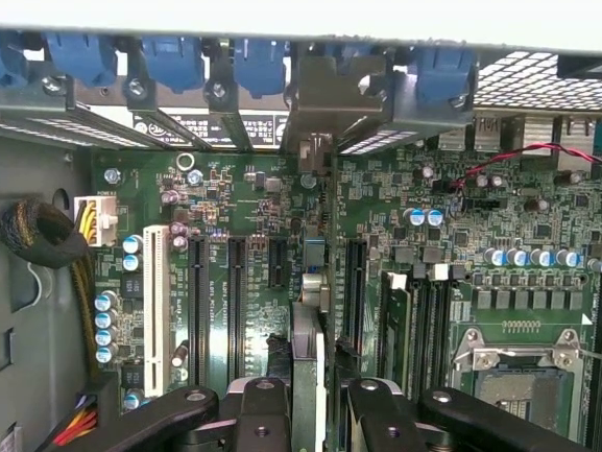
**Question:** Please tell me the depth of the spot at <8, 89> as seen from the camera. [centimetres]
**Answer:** 9.7 centimetres.

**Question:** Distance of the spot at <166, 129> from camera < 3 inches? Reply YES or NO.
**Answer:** NO.

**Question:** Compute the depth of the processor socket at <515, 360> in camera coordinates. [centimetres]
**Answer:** 22.9 centimetres.

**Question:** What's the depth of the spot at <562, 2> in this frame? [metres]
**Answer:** 0.064 metres.

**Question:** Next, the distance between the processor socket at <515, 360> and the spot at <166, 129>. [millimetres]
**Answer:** 217 millimetres.

